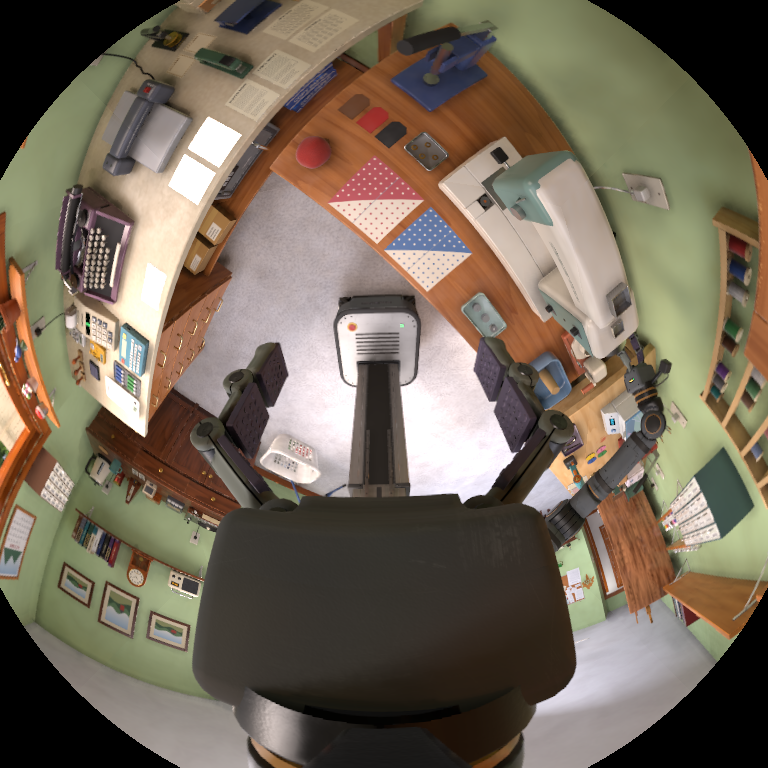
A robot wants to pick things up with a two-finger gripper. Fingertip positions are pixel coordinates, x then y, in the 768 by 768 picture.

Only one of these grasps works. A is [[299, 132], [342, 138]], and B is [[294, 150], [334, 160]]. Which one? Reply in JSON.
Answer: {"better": "B", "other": "slips"}

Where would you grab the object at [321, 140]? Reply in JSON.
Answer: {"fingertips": [[301, 169], [329, 137]]}

